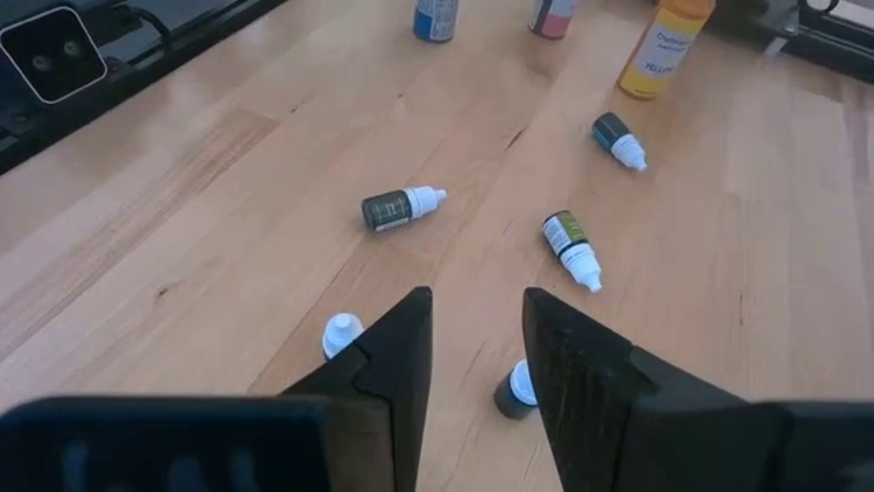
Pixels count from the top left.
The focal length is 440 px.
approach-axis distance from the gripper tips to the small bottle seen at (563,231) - 13.6 centimeters.
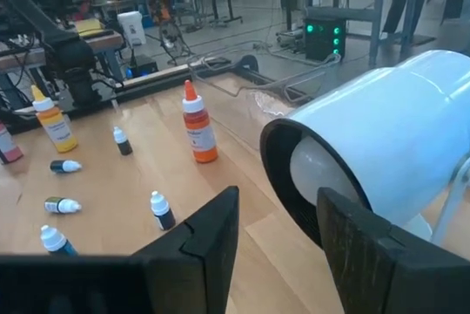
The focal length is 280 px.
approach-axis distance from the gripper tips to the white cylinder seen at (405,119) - 6.2 centimeters.
